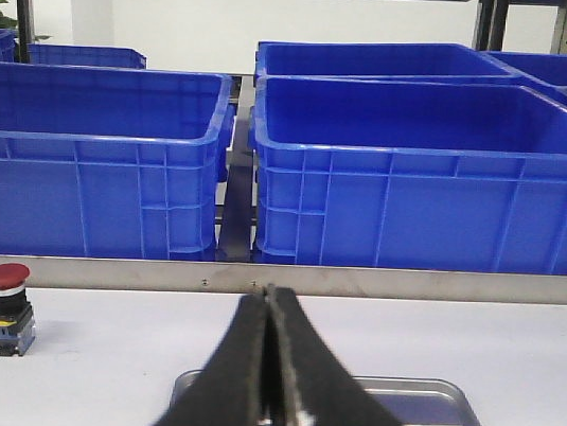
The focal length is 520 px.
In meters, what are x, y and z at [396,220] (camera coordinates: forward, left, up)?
(0.577, -0.123, -0.008)

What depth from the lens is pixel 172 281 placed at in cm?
59.1

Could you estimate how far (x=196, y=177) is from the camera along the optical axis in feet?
1.793

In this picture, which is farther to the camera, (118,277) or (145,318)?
(118,277)

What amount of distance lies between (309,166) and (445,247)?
182mm

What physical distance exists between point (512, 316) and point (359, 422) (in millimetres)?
576

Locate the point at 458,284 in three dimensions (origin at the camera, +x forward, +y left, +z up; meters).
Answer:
(0.603, -0.195, -0.080)

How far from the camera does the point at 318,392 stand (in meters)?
0.076

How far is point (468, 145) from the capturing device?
2.787ft

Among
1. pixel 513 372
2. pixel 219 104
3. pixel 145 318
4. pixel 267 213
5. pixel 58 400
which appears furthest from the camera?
pixel 219 104

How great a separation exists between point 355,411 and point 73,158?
1.707ft

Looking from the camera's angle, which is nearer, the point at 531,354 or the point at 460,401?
the point at 460,401

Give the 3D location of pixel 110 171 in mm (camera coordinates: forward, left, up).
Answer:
(540, 181, 44)

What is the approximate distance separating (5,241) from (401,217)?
0.440m

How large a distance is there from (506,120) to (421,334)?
0.439 m

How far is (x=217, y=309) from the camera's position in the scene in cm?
56.0

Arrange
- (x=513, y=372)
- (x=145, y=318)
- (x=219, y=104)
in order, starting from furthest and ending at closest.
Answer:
(x=219, y=104) → (x=145, y=318) → (x=513, y=372)

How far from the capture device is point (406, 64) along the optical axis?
1089mm

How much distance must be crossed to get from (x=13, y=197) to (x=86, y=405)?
0.845ft

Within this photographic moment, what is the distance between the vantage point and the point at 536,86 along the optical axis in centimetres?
81.5

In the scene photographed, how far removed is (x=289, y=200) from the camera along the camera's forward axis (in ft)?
1.847

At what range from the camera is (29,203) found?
558mm
